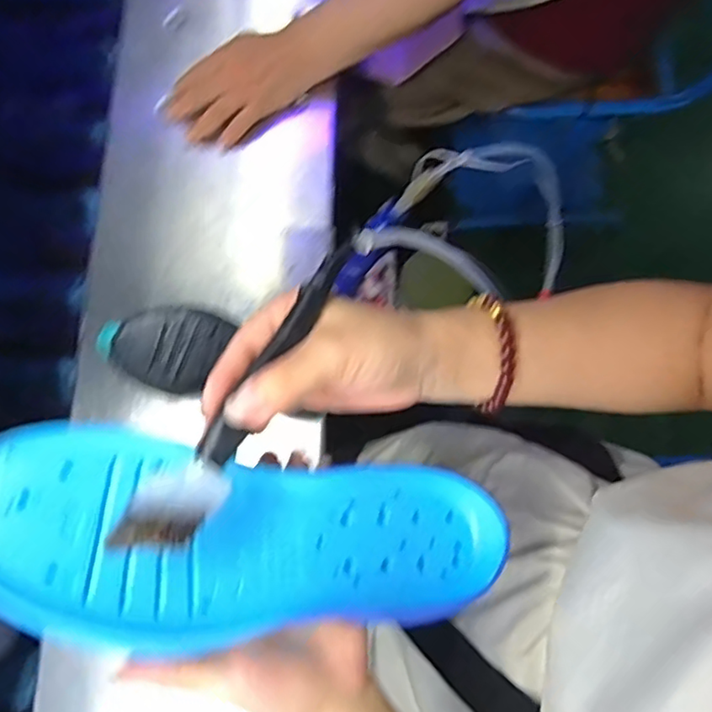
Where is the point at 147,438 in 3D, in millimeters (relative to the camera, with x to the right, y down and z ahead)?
(-107, 43, 314)

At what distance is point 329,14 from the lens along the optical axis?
583 mm

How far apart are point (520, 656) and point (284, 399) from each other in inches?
9.92

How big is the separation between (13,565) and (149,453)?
7.6cm

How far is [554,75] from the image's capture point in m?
0.815

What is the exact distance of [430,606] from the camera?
1.096 feet

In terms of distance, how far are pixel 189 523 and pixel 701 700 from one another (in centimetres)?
20.7

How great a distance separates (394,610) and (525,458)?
19.9cm

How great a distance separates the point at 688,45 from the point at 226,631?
0.931 metres

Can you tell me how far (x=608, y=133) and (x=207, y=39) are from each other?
1.018 m

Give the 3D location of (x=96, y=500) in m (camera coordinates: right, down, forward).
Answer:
(-0.124, 0.069, 0.293)

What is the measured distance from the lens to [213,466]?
27.6cm

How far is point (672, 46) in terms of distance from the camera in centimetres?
83.5

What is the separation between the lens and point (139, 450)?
30.8 cm

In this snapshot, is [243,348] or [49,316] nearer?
[243,348]

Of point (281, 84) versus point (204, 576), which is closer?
point (204, 576)

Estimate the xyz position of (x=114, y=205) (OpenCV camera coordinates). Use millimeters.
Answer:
(-249, -155, 631)

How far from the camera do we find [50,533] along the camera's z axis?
0.275 metres

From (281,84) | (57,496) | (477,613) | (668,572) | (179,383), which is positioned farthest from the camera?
(281,84)

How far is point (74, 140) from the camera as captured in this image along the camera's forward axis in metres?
0.737

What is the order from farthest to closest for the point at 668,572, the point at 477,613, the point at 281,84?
1. the point at 281,84
2. the point at 477,613
3. the point at 668,572

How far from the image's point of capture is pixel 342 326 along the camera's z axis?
0.287m
